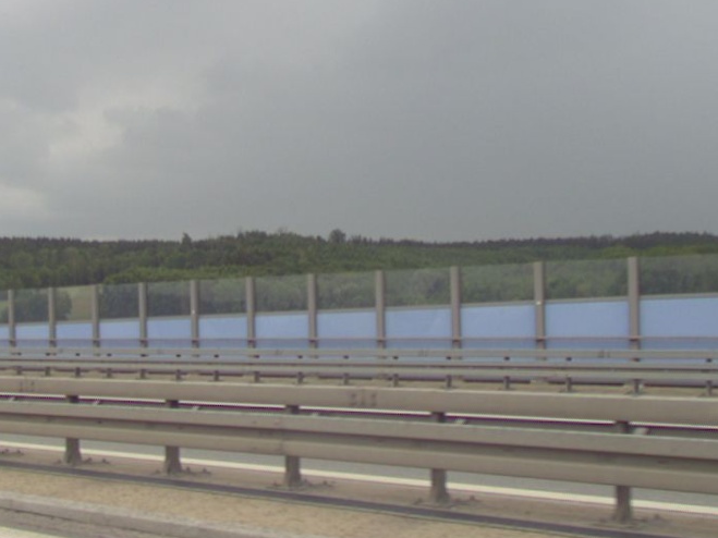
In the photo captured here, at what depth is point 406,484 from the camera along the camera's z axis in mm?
8787

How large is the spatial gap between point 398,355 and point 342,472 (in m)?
15.5

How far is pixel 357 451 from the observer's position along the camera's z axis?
307 inches

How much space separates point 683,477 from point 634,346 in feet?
53.4

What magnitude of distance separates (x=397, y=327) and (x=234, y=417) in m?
17.2

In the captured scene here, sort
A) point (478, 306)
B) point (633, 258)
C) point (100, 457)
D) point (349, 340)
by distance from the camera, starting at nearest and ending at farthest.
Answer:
point (100, 457) < point (633, 258) < point (478, 306) < point (349, 340)

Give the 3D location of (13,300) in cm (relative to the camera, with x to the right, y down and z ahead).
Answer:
(-1101, 92, 3369)

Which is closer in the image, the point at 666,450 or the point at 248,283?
the point at 666,450

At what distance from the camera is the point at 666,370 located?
20619 millimetres

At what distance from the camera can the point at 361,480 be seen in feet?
29.0

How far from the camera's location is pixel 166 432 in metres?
8.83

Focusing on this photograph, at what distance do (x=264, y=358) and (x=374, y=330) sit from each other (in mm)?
2679

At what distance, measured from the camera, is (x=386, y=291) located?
2592 cm

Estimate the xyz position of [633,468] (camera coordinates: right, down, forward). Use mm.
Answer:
(1622, 1165, 6706)

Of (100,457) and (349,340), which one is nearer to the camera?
(100,457)

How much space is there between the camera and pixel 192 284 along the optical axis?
2913cm

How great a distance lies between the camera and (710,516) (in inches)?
288

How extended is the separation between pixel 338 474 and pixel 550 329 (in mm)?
14144

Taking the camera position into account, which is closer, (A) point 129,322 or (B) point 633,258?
(B) point 633,258

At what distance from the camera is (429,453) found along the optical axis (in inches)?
294

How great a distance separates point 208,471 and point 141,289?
70.5ft

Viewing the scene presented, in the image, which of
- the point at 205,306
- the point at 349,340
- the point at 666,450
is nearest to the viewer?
the point at 666,450

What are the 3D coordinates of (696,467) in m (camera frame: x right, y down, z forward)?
(1.92, 1.12, 6.49)
